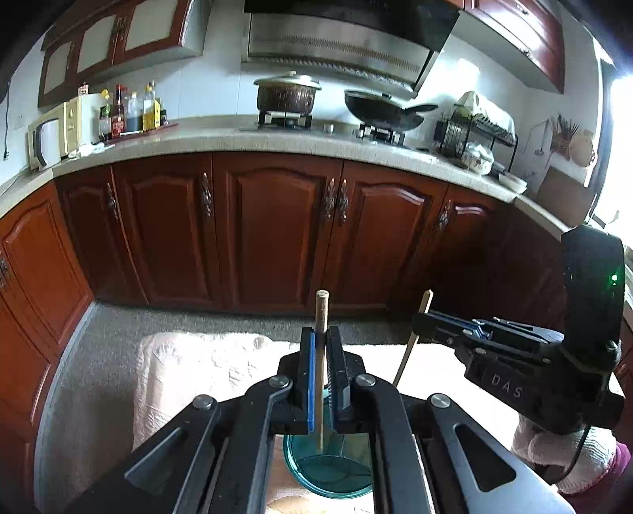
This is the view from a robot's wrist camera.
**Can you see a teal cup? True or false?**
True

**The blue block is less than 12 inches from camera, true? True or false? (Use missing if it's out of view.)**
missing

